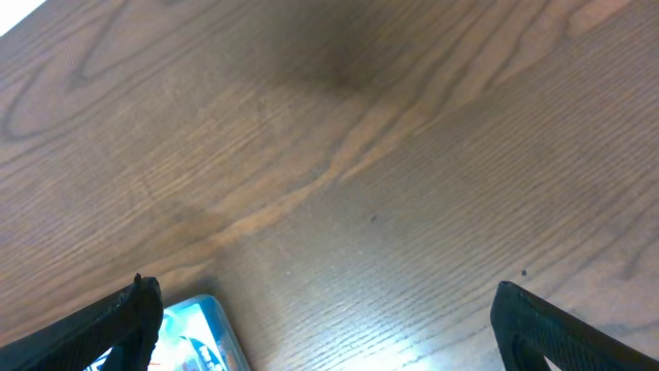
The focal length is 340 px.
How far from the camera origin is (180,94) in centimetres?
33.2

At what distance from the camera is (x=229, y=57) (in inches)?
12.77

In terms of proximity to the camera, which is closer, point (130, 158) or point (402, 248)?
point (402, 248)

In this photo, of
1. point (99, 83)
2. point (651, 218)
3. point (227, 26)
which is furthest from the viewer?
point (99, 83)

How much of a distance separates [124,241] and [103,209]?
4.1 centimetres

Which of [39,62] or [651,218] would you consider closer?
[651,218]

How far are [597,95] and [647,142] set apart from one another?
0.166 feet

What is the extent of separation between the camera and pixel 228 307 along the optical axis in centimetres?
31.2

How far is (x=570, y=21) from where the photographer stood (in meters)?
0.270

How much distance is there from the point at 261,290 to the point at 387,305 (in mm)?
115

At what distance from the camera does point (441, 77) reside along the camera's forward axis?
287 millimetres

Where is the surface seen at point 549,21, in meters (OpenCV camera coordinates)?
(0.184, -0.134, 0.273)

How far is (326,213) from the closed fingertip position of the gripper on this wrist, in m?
0.204

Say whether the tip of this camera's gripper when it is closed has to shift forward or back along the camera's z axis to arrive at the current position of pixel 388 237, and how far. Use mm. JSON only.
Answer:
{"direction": "forward", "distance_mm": 193}

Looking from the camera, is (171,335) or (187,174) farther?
(187,174)

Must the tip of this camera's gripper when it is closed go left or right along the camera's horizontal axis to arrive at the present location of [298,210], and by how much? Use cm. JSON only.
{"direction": "left", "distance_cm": 2.6}

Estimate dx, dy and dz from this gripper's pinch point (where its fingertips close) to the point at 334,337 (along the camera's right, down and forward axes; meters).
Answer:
(0.007, 0.100, 0.197)

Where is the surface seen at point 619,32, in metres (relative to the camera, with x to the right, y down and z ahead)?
(0.232, -0.120, 0.263)

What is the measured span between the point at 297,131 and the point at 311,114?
0.020 m

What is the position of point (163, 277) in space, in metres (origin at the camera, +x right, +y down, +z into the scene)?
(-0.160, 0.092, 0.326)

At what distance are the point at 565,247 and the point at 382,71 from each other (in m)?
0.208

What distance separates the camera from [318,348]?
0.965 feet

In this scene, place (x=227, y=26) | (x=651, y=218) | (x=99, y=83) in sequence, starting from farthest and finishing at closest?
(x=99, y=83)
(x=227, y=26)
(x=651, y=218)

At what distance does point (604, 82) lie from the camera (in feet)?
0.863

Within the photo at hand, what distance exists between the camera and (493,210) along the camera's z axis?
274 millimetres

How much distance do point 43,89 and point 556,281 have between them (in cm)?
53.5

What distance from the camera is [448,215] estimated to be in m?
0.280
